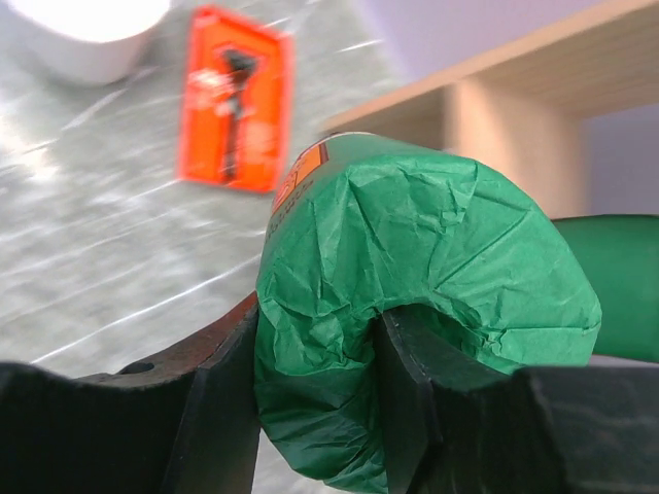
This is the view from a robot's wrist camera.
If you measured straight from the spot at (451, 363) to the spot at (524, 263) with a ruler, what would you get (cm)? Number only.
5.1
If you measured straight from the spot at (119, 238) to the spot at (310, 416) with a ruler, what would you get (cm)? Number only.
33.3
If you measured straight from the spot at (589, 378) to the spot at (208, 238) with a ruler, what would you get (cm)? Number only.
41.7
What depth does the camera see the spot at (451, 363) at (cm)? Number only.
7.7
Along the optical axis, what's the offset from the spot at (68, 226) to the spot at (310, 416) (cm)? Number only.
-24.3
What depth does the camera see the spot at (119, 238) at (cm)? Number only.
37.3
